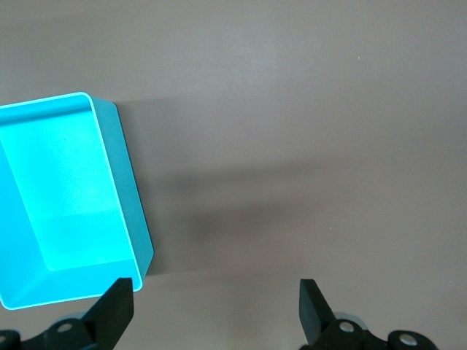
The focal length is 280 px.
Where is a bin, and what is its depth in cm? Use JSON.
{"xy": [65, 197], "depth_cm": 52.8}
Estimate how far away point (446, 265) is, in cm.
56.5
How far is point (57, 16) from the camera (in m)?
0.456
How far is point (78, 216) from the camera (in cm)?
53.8
